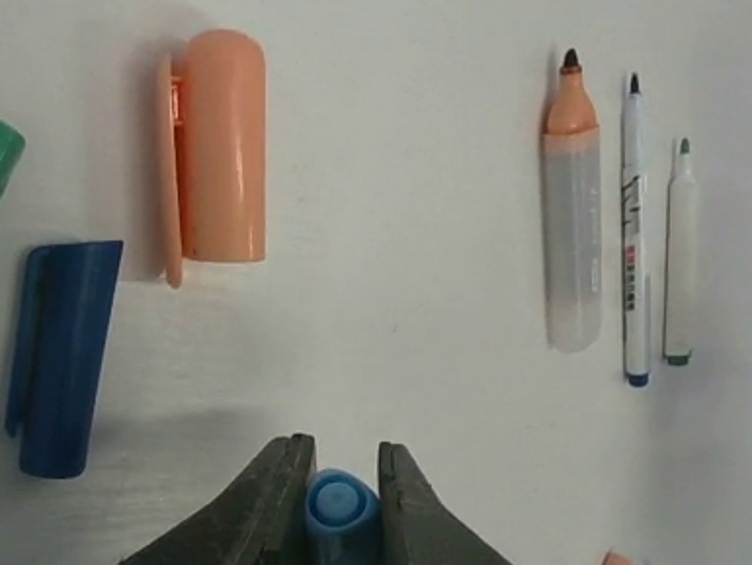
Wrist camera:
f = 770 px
Query: Does the orange cap at x=211, y=108 measure less than 0.32 inches from side to side? Reply YES or NO.
Result: NO.
Query: The orange cap at x=211, y=108, length end to end? Reply in plain English.
Result: I'd say 1.5 inches.
Query: Need depth of the orange cap at x=211, y=108 from the camera. Reply in plain English.
Result: Roughly 5.2 inches.
